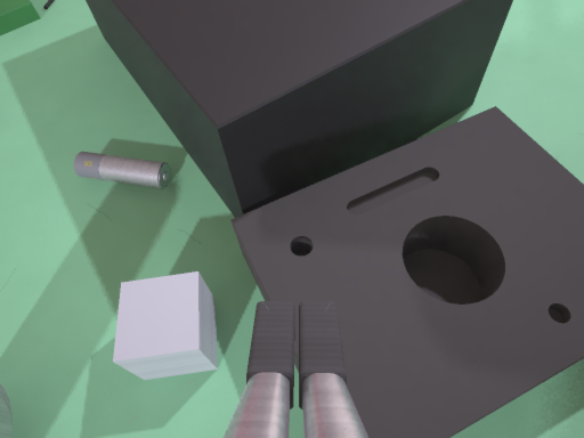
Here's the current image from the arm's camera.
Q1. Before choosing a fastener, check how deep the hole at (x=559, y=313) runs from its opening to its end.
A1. 0.5 cm

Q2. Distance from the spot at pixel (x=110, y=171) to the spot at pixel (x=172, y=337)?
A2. 11.1 cm

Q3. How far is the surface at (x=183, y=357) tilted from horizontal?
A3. 89 degrees

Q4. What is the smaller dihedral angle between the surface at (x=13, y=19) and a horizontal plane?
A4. 90 degrees

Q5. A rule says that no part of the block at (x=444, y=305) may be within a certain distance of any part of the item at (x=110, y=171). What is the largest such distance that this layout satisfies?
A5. 5.9 cm

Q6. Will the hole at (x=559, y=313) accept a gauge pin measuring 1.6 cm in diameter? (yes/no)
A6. no

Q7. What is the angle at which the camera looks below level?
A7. 57 degrees

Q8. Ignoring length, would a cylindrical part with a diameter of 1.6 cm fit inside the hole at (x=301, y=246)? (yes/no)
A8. no

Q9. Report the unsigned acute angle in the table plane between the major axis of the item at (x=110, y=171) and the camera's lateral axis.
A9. 12 degrees

